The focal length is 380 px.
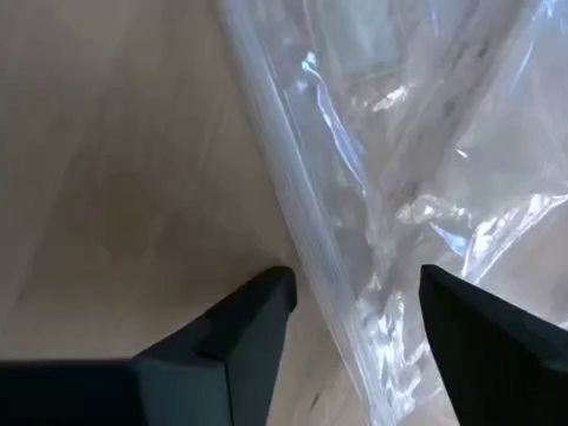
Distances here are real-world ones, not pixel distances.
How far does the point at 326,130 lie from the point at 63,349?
8.0cm

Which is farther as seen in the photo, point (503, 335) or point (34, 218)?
point (34, 218)

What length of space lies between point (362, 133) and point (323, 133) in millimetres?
12

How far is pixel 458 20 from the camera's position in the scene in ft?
0.335

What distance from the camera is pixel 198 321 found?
0.073 metres

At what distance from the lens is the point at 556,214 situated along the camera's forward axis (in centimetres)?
12.9

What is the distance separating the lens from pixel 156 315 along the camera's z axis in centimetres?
9.5

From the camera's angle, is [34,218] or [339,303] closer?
[34,218]

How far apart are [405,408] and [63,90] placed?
0.440 feet

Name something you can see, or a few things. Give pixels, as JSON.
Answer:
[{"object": "clear plastic bag", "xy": [430, 141]}]

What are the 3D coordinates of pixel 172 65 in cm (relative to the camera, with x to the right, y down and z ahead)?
(-2.4, -3.2, 8.4)

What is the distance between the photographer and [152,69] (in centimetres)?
8.4

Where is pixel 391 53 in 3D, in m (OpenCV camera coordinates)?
(0.028, -0.042, 0.098)

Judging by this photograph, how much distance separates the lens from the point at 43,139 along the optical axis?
0.081m

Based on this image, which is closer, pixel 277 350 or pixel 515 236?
pixel 277 350

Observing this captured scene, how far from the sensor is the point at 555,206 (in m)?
0.128

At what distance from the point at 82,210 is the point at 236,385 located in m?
0.050

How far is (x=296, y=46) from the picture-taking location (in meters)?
0.091
